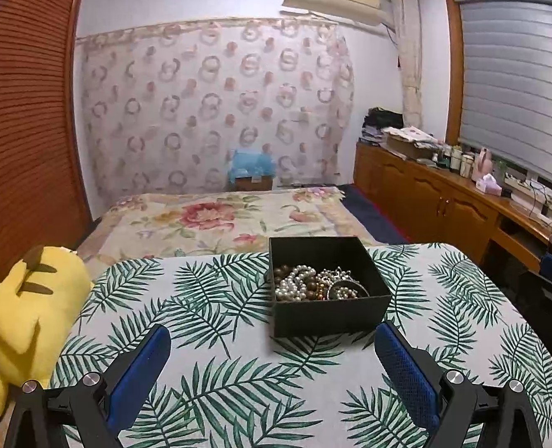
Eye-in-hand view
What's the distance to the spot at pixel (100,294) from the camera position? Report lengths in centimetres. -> about 30.2 cm
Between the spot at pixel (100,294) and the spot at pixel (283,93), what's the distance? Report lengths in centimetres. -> about 204.1 cm
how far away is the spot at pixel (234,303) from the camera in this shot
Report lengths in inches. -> about 12.1 in
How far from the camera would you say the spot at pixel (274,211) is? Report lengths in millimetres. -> about 1264 mm
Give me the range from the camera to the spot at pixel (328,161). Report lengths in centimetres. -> about 222.7 cm
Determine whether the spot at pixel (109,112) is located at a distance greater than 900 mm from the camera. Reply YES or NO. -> YES
